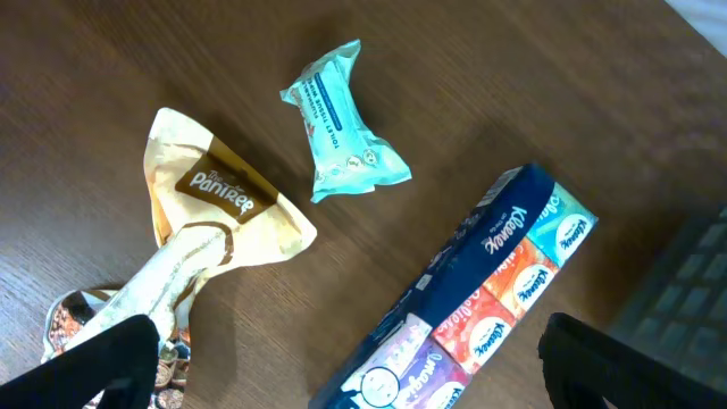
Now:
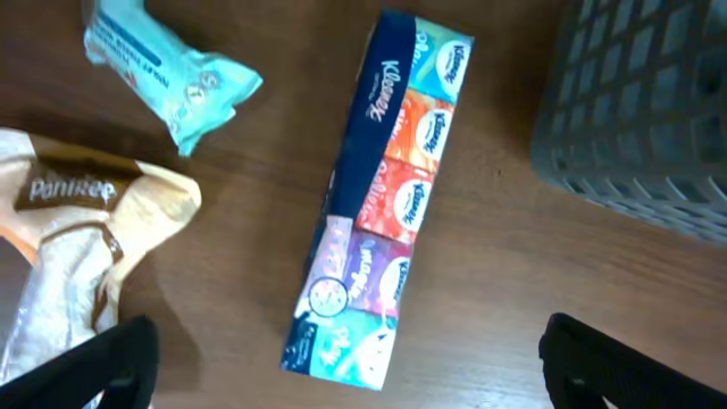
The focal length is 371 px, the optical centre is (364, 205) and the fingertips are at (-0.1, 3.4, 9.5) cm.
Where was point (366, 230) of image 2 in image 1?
[438, 343]
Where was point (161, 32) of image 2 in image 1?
[353, 109]
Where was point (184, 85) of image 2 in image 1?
[349, 153]
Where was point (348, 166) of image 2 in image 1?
[447, 279]
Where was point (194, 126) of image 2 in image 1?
[336, 185]
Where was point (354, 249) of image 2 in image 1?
[422, 355]
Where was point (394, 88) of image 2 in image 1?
[515, 231]
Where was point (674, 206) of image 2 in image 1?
out of view
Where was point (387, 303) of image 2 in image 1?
out of view
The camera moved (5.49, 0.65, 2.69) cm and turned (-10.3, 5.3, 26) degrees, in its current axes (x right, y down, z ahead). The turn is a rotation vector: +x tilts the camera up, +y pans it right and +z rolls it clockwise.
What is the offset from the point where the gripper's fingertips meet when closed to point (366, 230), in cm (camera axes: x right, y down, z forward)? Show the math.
In image 1: (438, 343)
Lens distortion: small
Without the rotation = (438, 343) rotated by (10.3, -5.3, -26) degrees = (437, 236)
Parallax in x = 437 - 366 = 71 px
Pixels from centre = 437 - 364 = 73 px
Depth = (focal length · move right - pixels from centre · move ahead) / parallax = (371 · 5.49 - 73 · 2.69) / 71 = (2036.79 - 196.37) / 71 = 1840.42 / 71 = 25.9 cm
Right of the camera = (x - centre x) · depth / focal length = (366 - 364) · 25.9 / 371 = 0.1 cm
Down from the camera = (y - centre y) · depth / focal length = (230 - 205) · 25.9 / 371 = 1.7 cm
Offset = (right, down, depth) - fingertips = (0.1, 1.7, 25.9) - (-0.1, 3.4, 9.5) = (0.2, -1.7, 16.4) cm
Between the fingers? no
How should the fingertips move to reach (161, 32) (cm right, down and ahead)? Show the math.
In image 1: (353, 109)
Lens distortion: small
Without the rotation = (353, 109) rotated by (10.3, -5.3, -26) degrees = (258, 58)
Parallax in x = 258 - 161 = 97 px
Pixels from centre = 258 - 364 = -106 px
Depth = (focal length · move right - pixels from centre · move ahead) / parallax = (371 · 5.49 - (-106) · 2.69) / 97 = (2036.79 - (-285.14)) / 97 = 2321.93 / 97 = 23.9 cm
Right of the camera ≈ -13.3 cm
Down from the camera ≈ -11.3 cm
Offset = (right, down, depth) - fingertips = (-13.3, -11.3, 23.9) - (-0.1, 3.4, 9.5) = (-13.2, -14.7, 14.4) cm
Between the fingers? no
